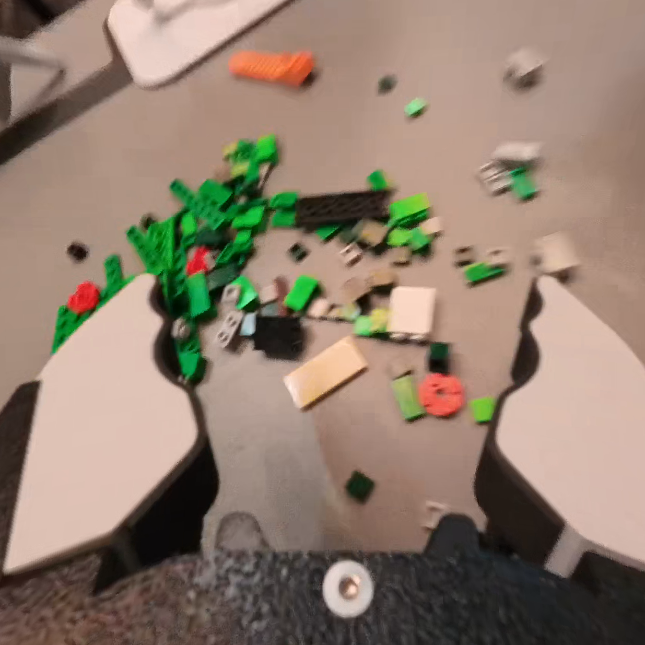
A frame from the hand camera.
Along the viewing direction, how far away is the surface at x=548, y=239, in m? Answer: 0.160 metres
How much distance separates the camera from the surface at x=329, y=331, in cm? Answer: 18.7 centimetres
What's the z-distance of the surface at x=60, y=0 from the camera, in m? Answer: 2.410 metres
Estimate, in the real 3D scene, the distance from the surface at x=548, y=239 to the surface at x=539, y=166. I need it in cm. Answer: 4.4 centimetres
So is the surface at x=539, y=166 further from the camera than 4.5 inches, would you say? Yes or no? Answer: Yes
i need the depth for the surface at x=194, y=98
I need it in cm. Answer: 29.3 centimetres
